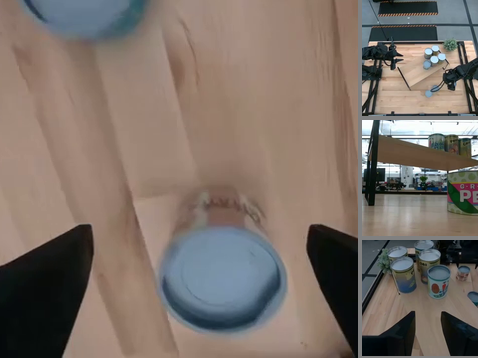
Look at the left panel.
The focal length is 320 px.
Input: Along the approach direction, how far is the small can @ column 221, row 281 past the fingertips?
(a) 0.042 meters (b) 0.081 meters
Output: (a)
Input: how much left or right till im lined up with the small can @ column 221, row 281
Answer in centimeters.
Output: right: 1.4 centimeters
